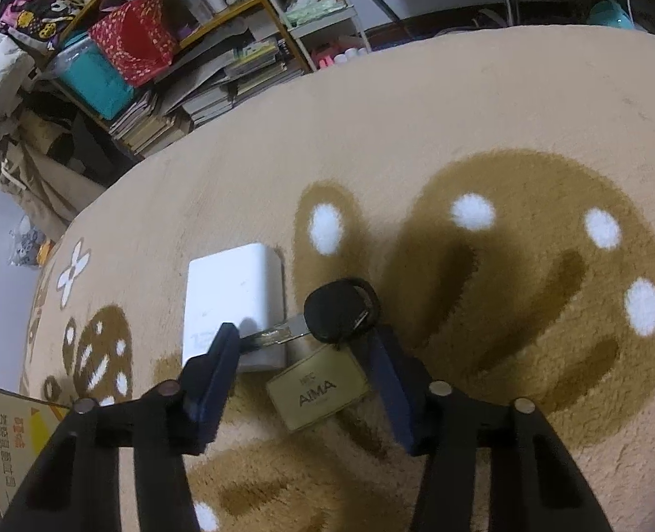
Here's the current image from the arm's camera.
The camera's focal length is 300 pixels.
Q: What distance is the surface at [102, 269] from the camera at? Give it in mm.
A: Roughly 239 mm from the viewpoint.
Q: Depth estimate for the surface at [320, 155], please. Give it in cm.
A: The depth is 18.6 cm.
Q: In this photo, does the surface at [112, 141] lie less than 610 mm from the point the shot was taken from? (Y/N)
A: N
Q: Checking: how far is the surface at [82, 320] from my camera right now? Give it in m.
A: Depth: 0.222 m.
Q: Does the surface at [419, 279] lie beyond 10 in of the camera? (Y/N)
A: N
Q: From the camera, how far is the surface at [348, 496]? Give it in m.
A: About 0.104 m.
